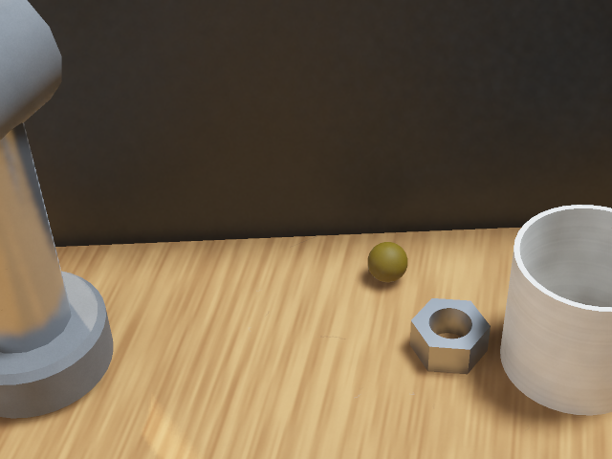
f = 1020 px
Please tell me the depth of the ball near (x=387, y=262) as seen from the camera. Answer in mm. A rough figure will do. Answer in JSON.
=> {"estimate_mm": 612}
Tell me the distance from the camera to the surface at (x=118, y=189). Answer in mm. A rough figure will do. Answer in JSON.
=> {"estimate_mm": 636}
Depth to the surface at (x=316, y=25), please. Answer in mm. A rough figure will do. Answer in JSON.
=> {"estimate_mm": 566}
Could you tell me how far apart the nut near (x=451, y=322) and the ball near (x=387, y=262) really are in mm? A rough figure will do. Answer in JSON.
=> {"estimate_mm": 54}
